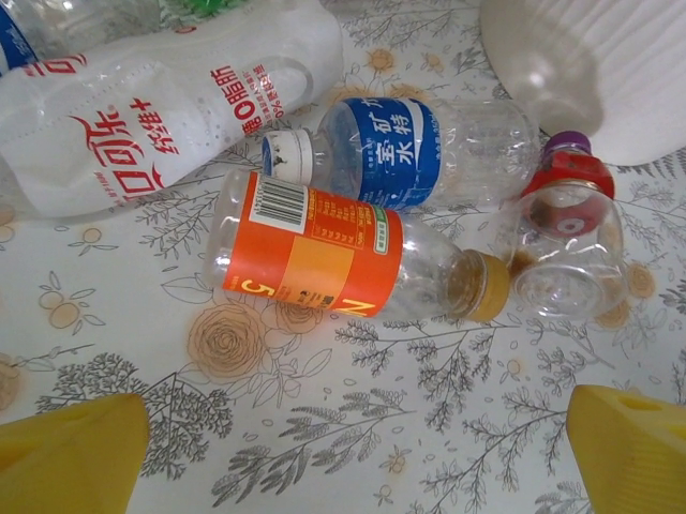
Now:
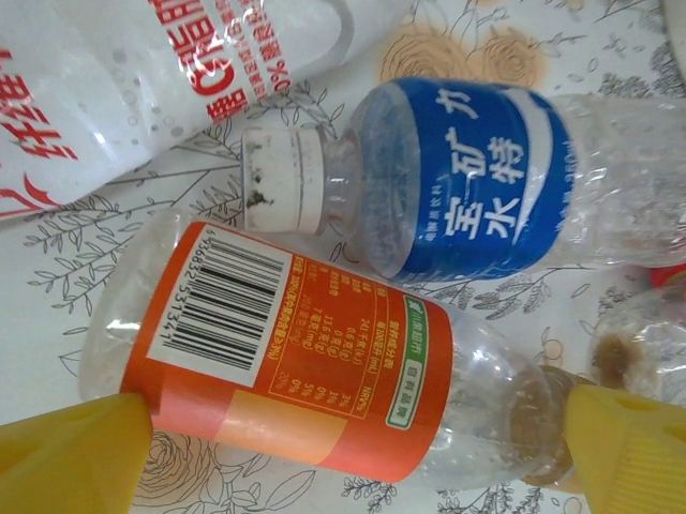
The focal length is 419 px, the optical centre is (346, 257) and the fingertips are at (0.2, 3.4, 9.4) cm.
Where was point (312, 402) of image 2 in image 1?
[334, 240]
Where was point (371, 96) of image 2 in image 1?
[329, 110]
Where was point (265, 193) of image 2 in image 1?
[282, 157]
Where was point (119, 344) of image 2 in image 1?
[232, 223]
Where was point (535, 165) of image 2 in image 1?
[416, 125]
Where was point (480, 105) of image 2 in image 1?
[384, 103]
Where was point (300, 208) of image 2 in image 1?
[301, 166]
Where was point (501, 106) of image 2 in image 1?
[394, 102]
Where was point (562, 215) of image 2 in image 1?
[437, 150]
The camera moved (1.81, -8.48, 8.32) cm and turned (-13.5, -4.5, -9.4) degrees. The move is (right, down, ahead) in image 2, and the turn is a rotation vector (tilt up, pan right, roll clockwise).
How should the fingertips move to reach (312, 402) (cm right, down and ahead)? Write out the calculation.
Same point in image 1: (334, 240)
Lens distortion: small
Without the rotation = (334, 240) rotated by (13.5, 4.5, 9.4) degrees = (379, 140)
Parallax in y = 140 − 402 = -262 px
Pixels from centre = 140 − 257 = -117 px
Depth = (focal length × move down − pixels from centre × move ahead) / parallax = (419 × (-8.48) − (-117) × 8.32) / (-262) = (-3553.12 − (-973.44)) / (-262) = -2579.68 / (-262) = 9.8 cm
Right of the camera = (x − centre x) × depth / focal length = (312 − 346) × 9.8 / 419 = -0.8 cm
Down from the camera = (y − centre y) × depth / focal length = (402 − 257) × 9.8 / 419 = 3.4 cm
Offset = (right, down, depth) − fingertips = (-0.8, 3.4, 9.8) − (0.2, 3.4, 9.4) = (-1.0, 0.0, 0.4) cm
Is that point where the fingertips would close? yes
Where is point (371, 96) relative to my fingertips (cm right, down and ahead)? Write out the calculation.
Same point in image 1: (329, 110)
Lens distortion: small
Without the rotation = (329, 110) rotated by (13.5, 4.5, 9.4) degrees = (398, -12)
Parallax in y = -12 − 96 = -108 px
Pixels from centre = -12 − 257 = -269 px
Depth = (focal length × move down − pixels from centre × move ahead) / parallax = (419 × (-8.48) − (-269) × 8.32) / (-108) = (-3553.12 − (-2238.08)) / (-108) = -1315.04 / (-108) = 12.2 cm
Right of the camera = (x − centre x) × depth / focal length = (371 − 346) × 12.2 / 419 = 0.7 cm
Down from the camera = (y − centre y) × depth / focal length = (96 − 257) × 12.2 / 419 = -4.7 cm
Offset = (right, down, depth) − fingertips = (0.7, -4.7, 12.2) − (0.2, 3.4, 9.4) = (0.5, -8.1, 2.8) cm
Is that point where the fingertips would close? no
